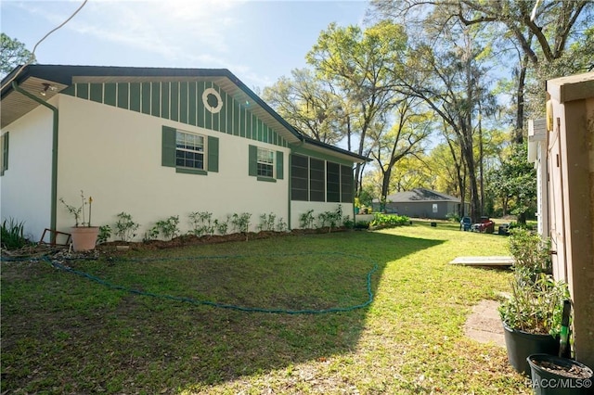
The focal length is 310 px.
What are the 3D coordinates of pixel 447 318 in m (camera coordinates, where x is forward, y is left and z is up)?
(3.71, -1.78, -1.43)

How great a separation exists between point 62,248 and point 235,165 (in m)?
4.95

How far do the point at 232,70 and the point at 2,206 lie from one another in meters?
7.33

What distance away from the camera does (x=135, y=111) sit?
7316 mm

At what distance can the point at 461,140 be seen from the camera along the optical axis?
769 inches

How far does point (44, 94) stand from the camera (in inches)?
239

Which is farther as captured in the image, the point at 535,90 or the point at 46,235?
the point at 535,90

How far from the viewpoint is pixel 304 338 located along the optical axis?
3.09 m

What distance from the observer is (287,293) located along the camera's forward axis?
4.49m

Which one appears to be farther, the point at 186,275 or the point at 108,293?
the point at 186,275

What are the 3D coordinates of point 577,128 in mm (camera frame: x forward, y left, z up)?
(2232, -1996, 492)

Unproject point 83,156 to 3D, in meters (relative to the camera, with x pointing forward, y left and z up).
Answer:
(6.45, 4.39, 0.85)

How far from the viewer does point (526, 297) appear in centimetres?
285

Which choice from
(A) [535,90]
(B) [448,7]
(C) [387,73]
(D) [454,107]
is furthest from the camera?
(C) [387,73]

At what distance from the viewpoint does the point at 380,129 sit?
27.8 metres

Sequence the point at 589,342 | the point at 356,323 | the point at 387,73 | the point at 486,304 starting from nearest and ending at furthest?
the point at 589,342
the point at 356,323
the point at 486,304
the point at 387,73

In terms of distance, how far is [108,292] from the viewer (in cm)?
399

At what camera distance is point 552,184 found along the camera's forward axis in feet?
14.1

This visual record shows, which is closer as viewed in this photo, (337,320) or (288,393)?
(288,393)

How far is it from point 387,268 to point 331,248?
2.31 metres

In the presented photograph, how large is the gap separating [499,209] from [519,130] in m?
26.1

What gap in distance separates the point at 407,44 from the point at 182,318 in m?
21.4

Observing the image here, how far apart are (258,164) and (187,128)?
2.88m
